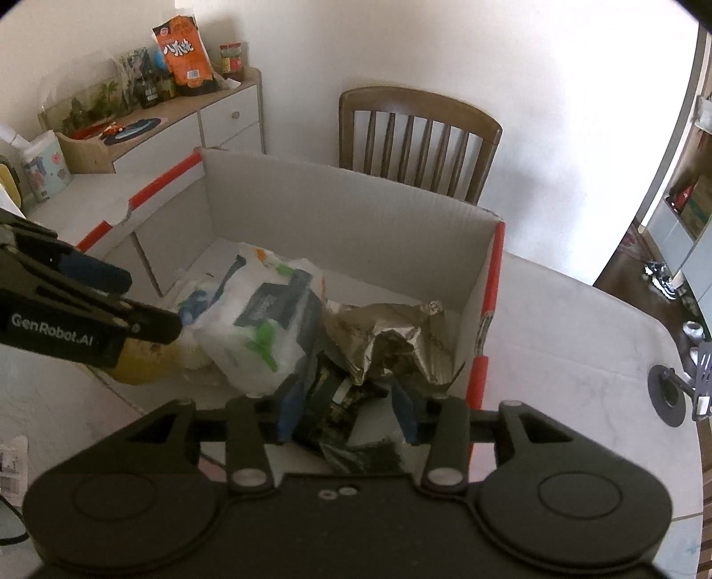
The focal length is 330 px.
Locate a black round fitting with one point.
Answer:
(668, 394)

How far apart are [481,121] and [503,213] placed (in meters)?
0.34

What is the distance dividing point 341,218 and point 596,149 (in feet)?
3.01

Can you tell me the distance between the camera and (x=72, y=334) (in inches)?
3.26

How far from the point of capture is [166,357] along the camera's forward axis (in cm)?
19.0

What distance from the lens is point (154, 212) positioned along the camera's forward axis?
24.3 cm

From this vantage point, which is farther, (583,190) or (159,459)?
(583,190)

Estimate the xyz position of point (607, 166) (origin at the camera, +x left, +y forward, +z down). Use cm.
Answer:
(-77.4, 70.0, -41.1)

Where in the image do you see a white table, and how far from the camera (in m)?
[570, 339], 0.281 m

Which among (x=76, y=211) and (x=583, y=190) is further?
(x=583, y=190)

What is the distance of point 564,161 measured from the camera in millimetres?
758

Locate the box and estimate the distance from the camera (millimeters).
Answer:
(338, 218), 270 millimeters

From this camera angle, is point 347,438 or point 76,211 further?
point 76,211

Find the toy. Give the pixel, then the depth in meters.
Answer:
(138, 365), 0.168 meters

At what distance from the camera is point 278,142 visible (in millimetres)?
1019

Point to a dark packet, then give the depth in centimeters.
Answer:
(338, 401), 20.2 centimeters

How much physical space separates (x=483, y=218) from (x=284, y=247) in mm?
188

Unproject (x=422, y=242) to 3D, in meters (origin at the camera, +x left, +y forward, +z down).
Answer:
(-0.057, 0.252, -0.048)

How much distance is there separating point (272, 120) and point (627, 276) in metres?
2.19

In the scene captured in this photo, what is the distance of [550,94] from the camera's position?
24.96 inches

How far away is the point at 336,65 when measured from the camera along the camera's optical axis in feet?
2.53

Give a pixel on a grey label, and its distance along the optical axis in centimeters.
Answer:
[263,321], 19.3 centimeters

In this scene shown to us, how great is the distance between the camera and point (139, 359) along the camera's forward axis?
0.17 meters
